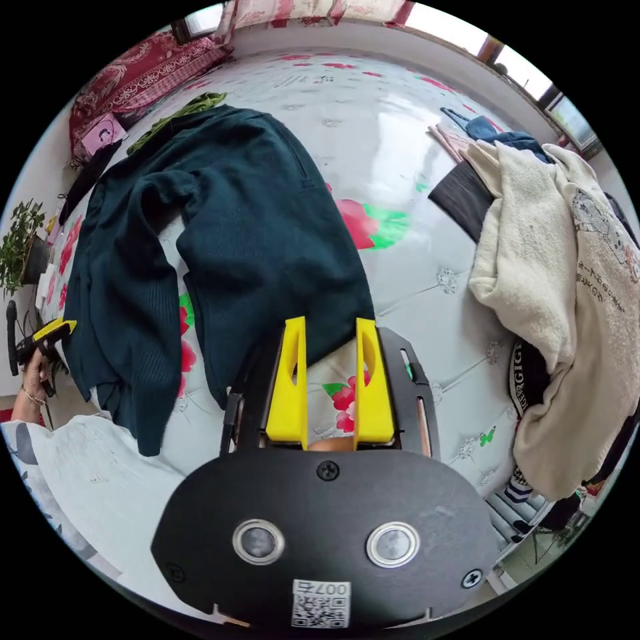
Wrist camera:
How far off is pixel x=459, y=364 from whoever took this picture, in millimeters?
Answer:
I'd say 181 millimeters.
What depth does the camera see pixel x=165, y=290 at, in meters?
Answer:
Close to 0.166 meters.
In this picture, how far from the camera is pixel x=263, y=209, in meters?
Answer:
About 0.167 meters.
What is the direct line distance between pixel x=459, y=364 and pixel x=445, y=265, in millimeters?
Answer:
~119 millimeters
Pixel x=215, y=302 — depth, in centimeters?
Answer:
Close to 16.4 centimeters.
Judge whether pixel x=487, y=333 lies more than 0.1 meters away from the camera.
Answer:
Yes
